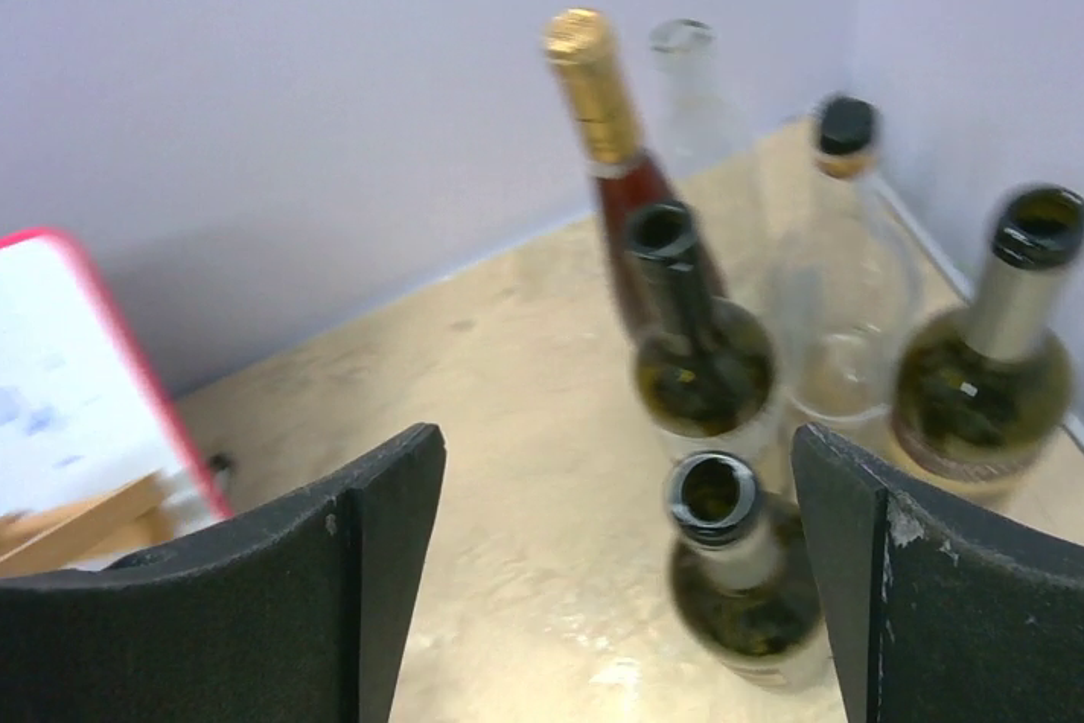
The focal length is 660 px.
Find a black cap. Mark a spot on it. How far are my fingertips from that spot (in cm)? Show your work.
Where the fingertips would meet: at (617, 436), depth: about 15.0 cm
Black cap: at (1040, 232), depth: about 21.1 cm
Forward = object depth - fingertip depth = 21.1 - 15.0 = 6.1 cm
Right of the fingertips: about 13.6 cm
Down from the fingertips: about -5.9 cm
Straight-line distance = sqrt(forward^2 + right^2 + down^2) = sqrt(6.1^2 + 13.6^2 + (-5.9)^2) = 16.0 cm
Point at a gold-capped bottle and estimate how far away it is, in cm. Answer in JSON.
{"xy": [632, 183], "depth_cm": 33.0}
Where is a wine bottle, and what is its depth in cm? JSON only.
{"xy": [985, 379], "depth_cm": 26.9}
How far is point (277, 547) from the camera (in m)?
0.079
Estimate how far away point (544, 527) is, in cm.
51.7
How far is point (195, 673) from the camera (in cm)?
6.3
